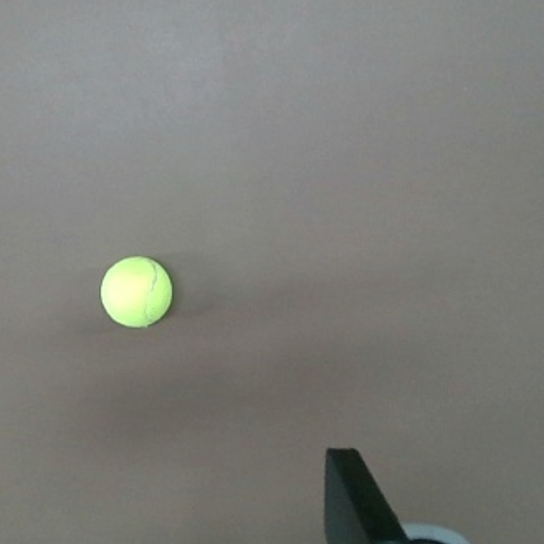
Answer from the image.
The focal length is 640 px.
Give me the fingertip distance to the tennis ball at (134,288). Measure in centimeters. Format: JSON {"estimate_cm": 41.7}
